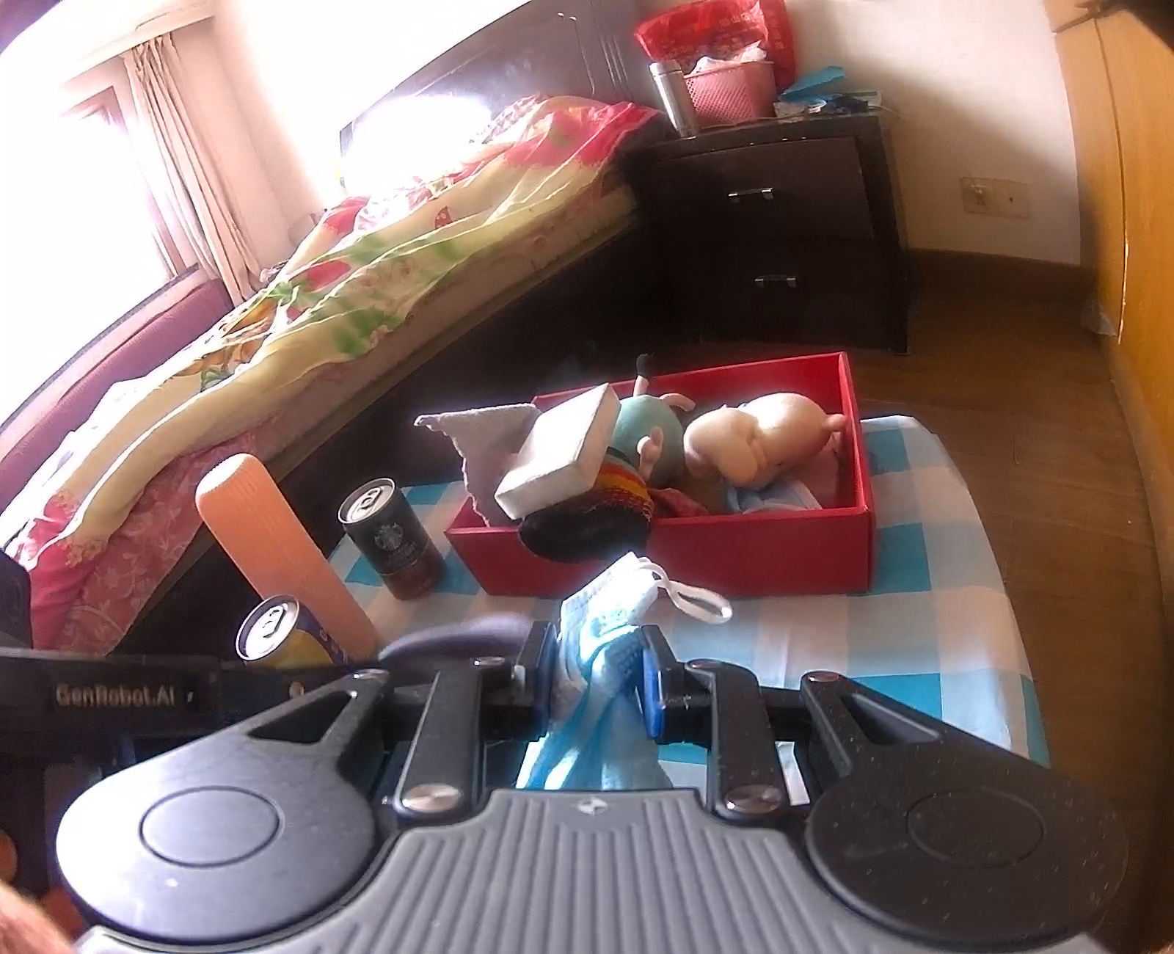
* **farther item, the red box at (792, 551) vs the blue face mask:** red box
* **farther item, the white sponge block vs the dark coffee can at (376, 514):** dark coffee can
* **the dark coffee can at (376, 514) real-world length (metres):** 0.100
